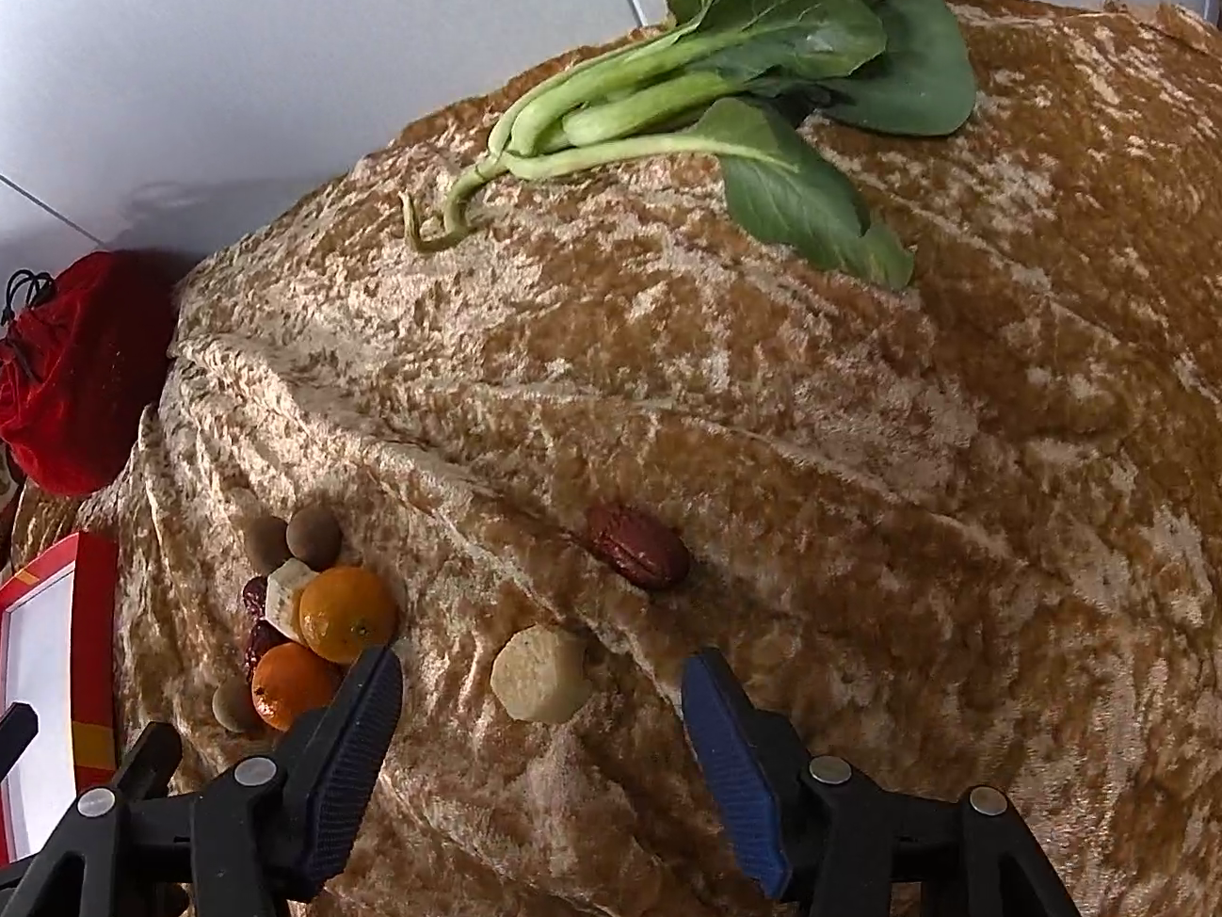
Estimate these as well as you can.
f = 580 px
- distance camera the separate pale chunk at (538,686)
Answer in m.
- 0.150 m
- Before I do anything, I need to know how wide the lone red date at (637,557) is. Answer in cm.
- 1.9 cm
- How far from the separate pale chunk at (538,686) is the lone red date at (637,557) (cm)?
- 4.4 cm
